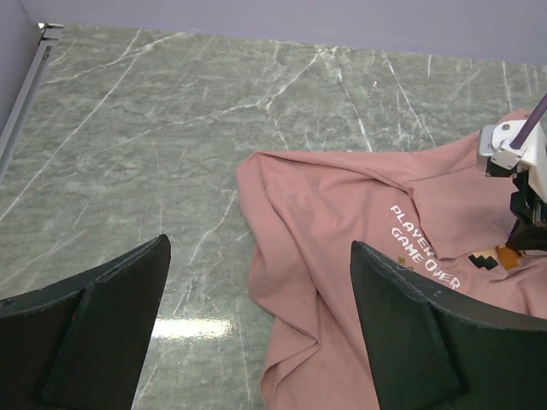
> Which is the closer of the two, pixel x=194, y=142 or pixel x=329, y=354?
pixel x=329, y=354
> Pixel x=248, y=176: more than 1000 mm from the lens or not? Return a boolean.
false
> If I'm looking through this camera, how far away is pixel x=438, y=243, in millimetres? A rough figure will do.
418
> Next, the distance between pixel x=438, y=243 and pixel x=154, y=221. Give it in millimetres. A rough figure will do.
349
